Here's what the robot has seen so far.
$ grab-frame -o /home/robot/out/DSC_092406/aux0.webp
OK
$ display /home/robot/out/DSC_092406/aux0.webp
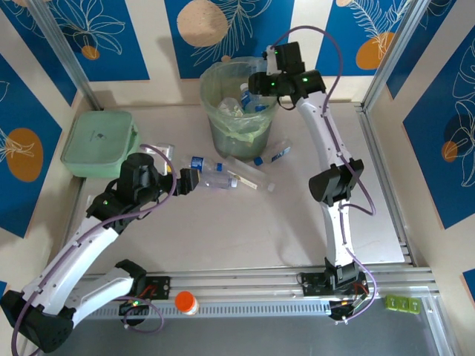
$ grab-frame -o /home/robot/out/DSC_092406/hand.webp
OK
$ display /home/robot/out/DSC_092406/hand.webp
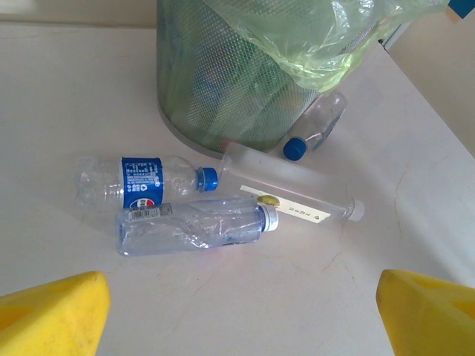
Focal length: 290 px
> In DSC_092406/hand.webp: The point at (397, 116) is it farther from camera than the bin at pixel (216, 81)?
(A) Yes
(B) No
(A)
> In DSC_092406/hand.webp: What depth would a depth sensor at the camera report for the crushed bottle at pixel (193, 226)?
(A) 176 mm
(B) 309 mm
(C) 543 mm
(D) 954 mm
(B)
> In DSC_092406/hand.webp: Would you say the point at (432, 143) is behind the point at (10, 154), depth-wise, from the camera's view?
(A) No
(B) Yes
(B)
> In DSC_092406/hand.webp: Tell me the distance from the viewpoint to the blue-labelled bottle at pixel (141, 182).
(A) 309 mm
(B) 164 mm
(A)
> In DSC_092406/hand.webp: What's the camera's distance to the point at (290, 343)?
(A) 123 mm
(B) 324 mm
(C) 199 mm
(B)
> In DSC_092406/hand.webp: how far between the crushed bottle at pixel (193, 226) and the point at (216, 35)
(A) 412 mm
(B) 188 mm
(B)
